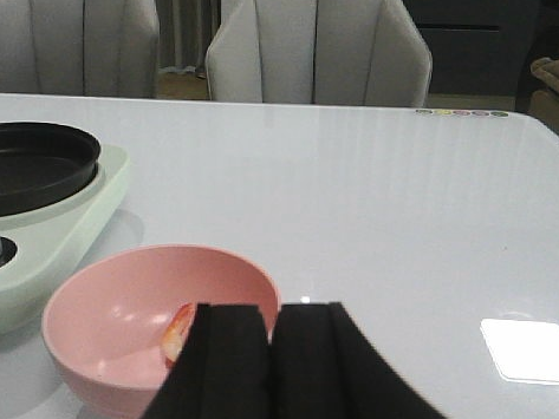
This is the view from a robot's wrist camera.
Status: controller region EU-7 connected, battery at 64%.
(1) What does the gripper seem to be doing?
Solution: Reaching to pick up or place something at the bowl
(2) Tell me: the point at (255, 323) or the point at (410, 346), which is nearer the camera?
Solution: the point at (255, 323)
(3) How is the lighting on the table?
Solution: The table is brightly lit, with a glaring white reflection on its right side.
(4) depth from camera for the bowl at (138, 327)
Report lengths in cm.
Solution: 38.1 cm
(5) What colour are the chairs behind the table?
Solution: Light grey
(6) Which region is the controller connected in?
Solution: The controller is connected in region EU-7.
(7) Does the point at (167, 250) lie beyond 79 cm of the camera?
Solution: nope
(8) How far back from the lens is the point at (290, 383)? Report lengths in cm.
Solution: 9.3 cm
